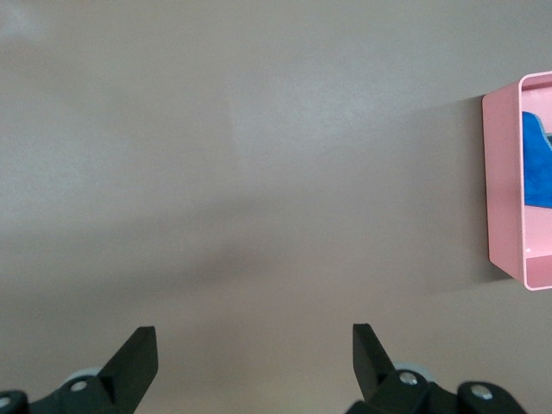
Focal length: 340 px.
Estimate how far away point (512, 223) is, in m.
0.520
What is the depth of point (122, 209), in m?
0.596
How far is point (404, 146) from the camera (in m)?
0.574
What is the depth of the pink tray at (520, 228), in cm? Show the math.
Actual size ≈ 29.9 cm
Edges: (517, 82), (517, 279)
Size in the image = 279 - 82 = 197 px
Depth = focal length * actual size / size in the image = 340 * 29.9 / 197 = 51.6 cm
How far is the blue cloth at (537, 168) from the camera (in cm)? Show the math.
Actual size ≈ 15.1 cm
Edges: (536, 115), (538, 206)
Size in the image = sqrt((538 - 536)^2 + (206 - 115)^2) = 91 px
Depth = focal length * actual size / size in the image = 340 * 15.1 / 91 = 56.4 cm
